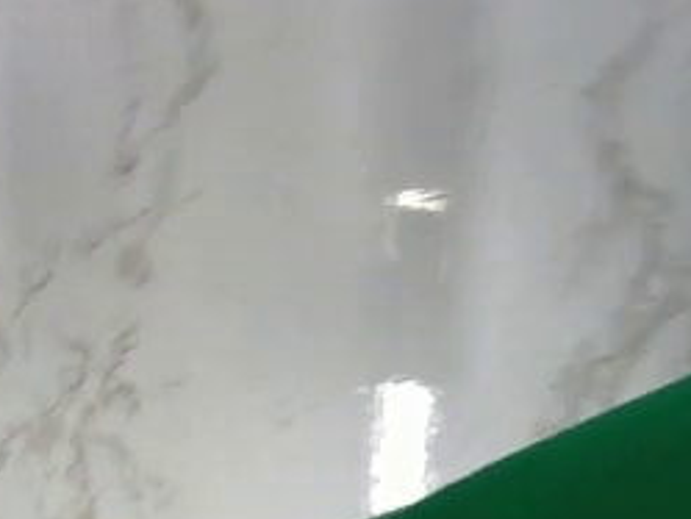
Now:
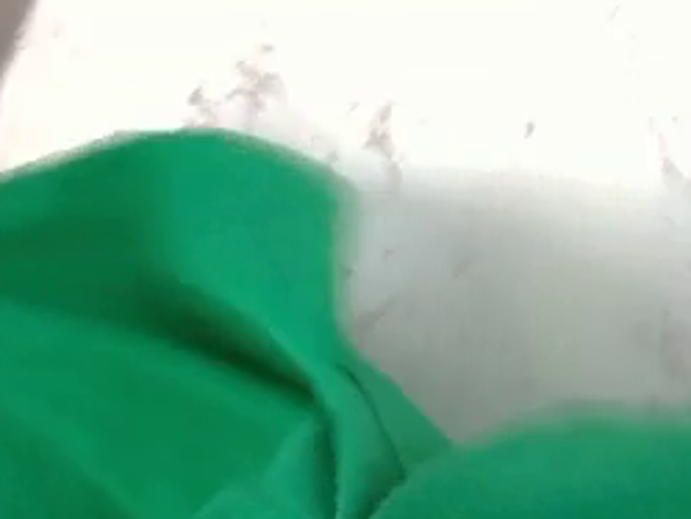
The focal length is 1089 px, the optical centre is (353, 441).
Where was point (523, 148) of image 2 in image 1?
out of view
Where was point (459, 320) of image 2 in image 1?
out of view
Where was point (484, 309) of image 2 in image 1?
out of view
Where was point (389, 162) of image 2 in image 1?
out of view
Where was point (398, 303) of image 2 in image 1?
out of view
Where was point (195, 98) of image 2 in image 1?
out of view
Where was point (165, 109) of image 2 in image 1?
out of view
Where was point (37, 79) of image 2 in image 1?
out of view
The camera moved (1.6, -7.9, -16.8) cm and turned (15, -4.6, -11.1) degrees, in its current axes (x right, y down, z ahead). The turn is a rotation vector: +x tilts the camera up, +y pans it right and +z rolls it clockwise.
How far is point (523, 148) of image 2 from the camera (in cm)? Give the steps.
Same point in image 1: out of view, so can't triangulate
Depth ≈ 47.7 cm
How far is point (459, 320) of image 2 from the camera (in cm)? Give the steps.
Same point in image 1: out of view, so can't triangulate
Depth ≈ 48.0 cm
